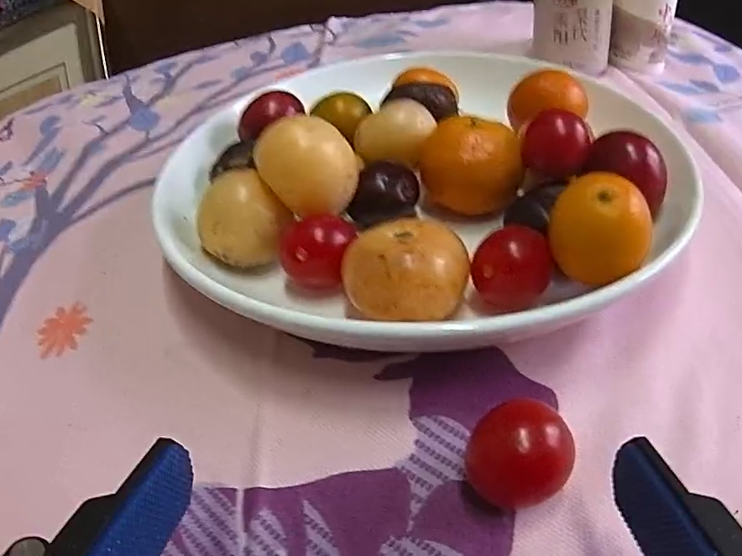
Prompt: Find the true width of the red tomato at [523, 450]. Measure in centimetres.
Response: approximately 3.0 cm

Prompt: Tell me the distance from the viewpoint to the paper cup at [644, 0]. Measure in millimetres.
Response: approximately 335 mm

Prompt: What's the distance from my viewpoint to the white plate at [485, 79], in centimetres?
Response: approximately 31.3 cm

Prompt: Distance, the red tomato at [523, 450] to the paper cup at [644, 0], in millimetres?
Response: approximately 389 mm

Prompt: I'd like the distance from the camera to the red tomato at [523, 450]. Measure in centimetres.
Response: approximately 12.7 cm

